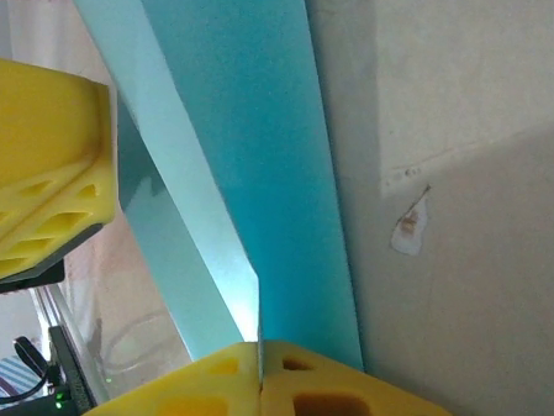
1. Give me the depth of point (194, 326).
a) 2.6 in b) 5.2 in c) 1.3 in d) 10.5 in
b
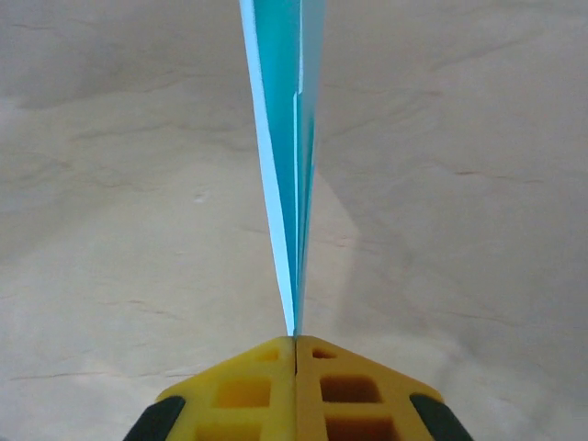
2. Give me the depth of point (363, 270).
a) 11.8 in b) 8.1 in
b
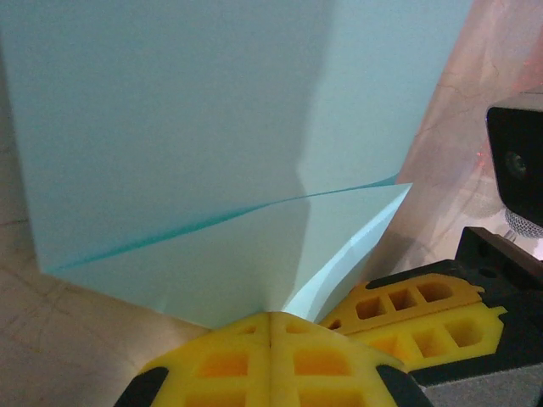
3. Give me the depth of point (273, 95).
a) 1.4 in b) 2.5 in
b
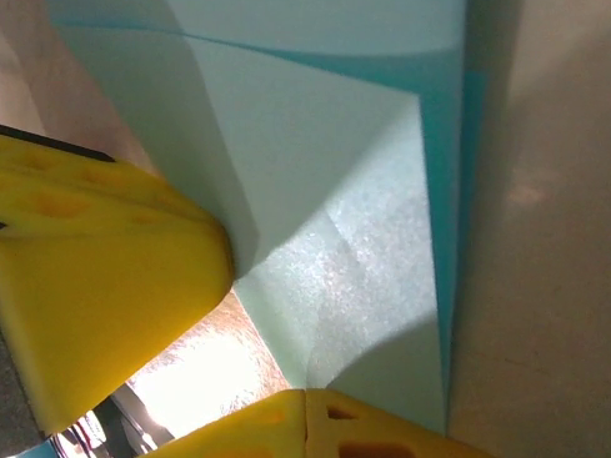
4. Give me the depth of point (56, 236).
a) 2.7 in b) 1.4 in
a
